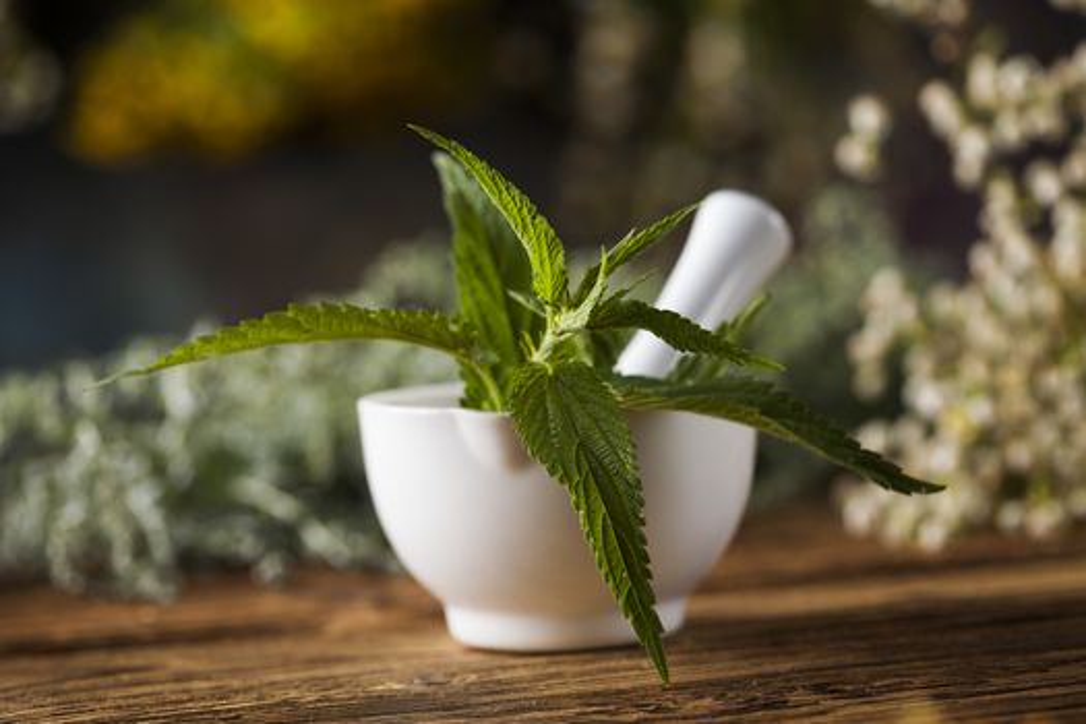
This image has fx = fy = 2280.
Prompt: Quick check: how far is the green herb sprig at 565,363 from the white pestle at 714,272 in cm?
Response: 8.7 centimeters

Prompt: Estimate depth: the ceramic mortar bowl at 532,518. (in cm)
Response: Estimated at 56.0 centimeters.

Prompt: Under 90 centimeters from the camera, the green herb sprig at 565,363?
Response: Yes.

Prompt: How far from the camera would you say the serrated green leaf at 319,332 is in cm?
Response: Its depth is about 54.2 centimeters.

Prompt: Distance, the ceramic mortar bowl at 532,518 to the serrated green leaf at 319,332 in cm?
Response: The distance is about 7.1 centimeters.

